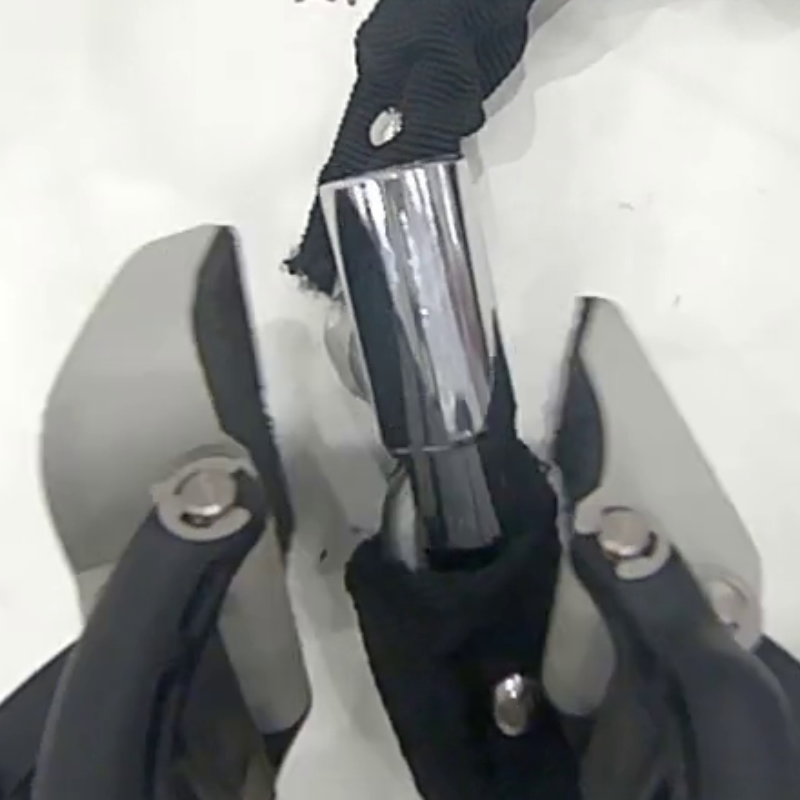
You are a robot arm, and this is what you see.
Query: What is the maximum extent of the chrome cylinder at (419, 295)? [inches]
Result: 1.9 in
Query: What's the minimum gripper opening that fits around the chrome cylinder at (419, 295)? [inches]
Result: 0.7 in
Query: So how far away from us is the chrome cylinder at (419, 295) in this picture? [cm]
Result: 10.6 cm
